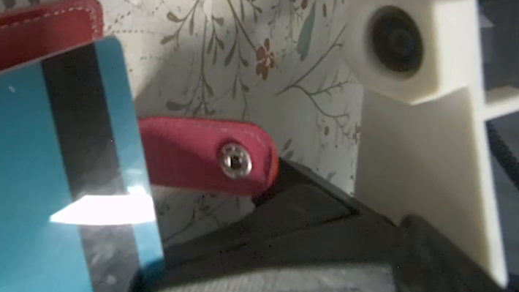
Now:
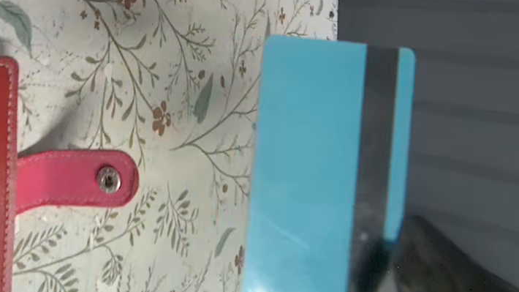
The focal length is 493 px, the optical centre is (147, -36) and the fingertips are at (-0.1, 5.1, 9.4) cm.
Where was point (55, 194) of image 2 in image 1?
[163, 174]
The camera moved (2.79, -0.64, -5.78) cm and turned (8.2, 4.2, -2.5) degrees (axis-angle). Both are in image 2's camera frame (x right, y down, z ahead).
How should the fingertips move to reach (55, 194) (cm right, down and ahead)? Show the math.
In image 1: (163, 174)
Lens distortion: small
Without the rotation = (163, 174) rotated by (-8.2, -4.2, 2.5) degrees = (115, 263)
Shift in y = 263 - 194 = 69 px
Pixels from centre = 263 - (-36) = 299 px
Depth = (focal length × move down - pixels from centre × move ahead) / shift = (493 × (-0.64) - 299 × (-5.78)) / 69 = (-315.52 - (-1728.22)) / 69 = 1412.7 / 69 = 20.5 cm
Right of the camera ≈ -3.8 cm
Down from the camera ≈ 8.9 cm
From the fingertips = (right, down, depth) - fingertips = (-3.8, 8.9, 20.5) - (-0.1, 5.1, 9.4) = (-3.7, 3.8, 11.1) cm
If I closed now, would that point be between the fingertips? no
